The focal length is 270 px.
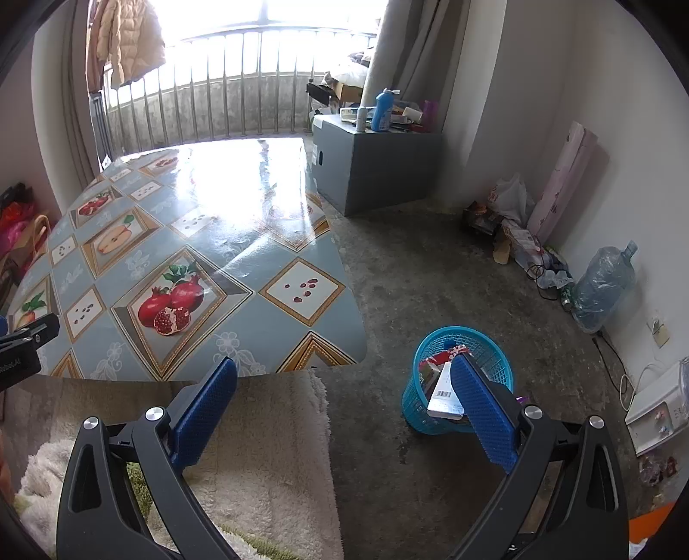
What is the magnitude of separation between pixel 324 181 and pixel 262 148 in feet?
2.39

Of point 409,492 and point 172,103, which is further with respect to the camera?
point 172,103

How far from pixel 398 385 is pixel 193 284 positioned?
59.2cm

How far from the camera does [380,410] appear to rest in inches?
24.74

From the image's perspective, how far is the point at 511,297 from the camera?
96.5 cm

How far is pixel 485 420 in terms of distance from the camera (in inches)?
2.86

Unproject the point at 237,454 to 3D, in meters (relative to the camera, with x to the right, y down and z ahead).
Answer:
(-0.101, 0.163, 0.204)

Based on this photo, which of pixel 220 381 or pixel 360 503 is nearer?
pixel 220 381

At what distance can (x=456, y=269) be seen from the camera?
40.87 inches

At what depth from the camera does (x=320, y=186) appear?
4.237 feet

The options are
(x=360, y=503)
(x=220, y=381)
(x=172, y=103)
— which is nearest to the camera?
(x=220, y=381)

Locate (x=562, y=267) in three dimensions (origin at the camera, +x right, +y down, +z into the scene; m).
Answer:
(1.183, -0.095, 1.066)

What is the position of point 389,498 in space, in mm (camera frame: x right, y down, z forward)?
(112, 502, 471)

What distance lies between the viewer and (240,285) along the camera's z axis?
0.27m

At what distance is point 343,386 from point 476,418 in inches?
24.74

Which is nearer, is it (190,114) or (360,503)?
(360,503)

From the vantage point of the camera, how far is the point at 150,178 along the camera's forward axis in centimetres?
42.8

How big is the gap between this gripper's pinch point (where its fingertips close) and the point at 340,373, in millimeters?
598

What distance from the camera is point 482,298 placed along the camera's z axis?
941 millimetres

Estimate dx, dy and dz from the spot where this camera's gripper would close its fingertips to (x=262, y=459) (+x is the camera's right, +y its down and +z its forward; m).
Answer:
(-0.077, 0.129, 0.076)

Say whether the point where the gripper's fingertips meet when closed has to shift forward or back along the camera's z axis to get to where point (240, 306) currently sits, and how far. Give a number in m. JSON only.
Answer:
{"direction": "forward", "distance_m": 0.118}

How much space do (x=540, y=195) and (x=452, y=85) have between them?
0.81 metres

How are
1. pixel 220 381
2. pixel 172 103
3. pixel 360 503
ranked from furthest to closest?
1. pixel 172 103
2. pixel 360 503
3. pixel 220 381

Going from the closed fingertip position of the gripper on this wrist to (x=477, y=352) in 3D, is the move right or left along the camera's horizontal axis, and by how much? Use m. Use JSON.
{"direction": "right", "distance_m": 0.329}

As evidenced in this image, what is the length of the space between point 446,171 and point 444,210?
0.22 m

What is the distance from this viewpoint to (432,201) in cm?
142.1

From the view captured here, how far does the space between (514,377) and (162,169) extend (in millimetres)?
1156
